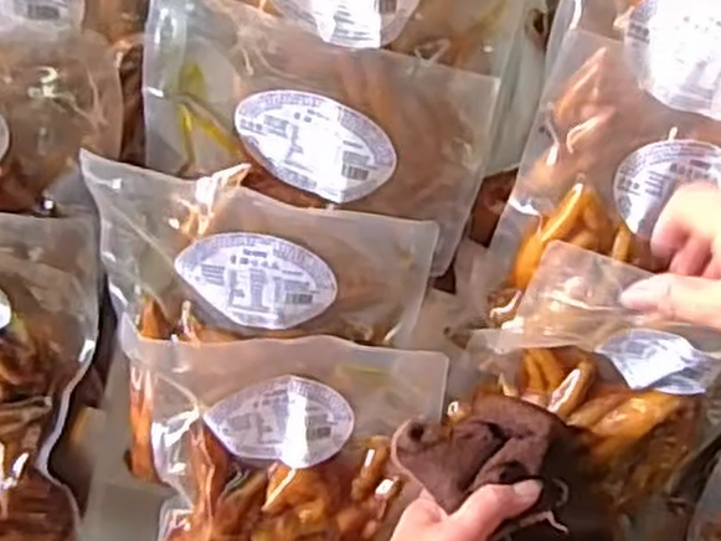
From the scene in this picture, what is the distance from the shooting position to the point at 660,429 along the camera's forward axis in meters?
0.514

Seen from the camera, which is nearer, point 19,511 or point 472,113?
point 472,113

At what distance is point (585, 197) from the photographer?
46.9 centimetres

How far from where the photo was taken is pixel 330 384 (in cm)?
53.0

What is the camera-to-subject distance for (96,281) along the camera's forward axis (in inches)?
21.72

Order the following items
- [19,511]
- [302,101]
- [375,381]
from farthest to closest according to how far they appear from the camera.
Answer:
1. [19,511]
2. [375,381]
3. [302,101]

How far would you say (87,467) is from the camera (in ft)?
2.175

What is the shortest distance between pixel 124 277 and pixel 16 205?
0.213 feet

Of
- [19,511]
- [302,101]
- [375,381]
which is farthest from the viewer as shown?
[19,511]

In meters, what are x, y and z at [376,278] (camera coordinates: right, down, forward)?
(0.010, 0.006, 0.515)

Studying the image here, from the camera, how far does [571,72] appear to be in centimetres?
47.4

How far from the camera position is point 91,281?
1.813ft

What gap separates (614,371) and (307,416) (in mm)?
174

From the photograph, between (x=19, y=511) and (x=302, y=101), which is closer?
(x=302, y=101)

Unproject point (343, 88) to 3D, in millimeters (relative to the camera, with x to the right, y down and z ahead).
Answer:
(-6, -90, 488)

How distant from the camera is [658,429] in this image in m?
0.512

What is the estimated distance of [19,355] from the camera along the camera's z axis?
1.858 feet

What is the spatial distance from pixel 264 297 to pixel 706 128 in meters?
0.250

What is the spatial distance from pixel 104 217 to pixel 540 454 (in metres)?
0.264

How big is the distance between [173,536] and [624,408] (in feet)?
0.930

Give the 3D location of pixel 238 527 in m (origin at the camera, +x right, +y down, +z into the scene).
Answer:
(-0.069, 0.151, 0.547)

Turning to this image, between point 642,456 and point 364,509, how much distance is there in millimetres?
168
